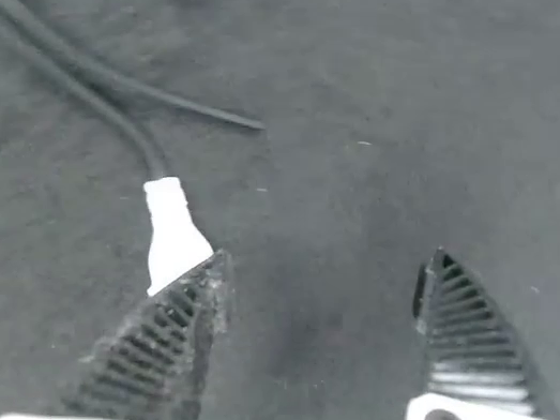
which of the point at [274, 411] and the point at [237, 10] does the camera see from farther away the point at [274, 411]
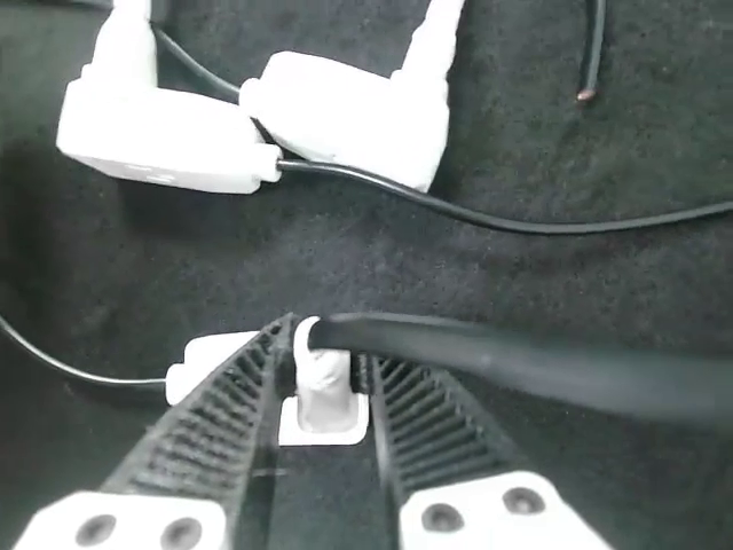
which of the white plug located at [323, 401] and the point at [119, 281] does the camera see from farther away the point at [119, 281]
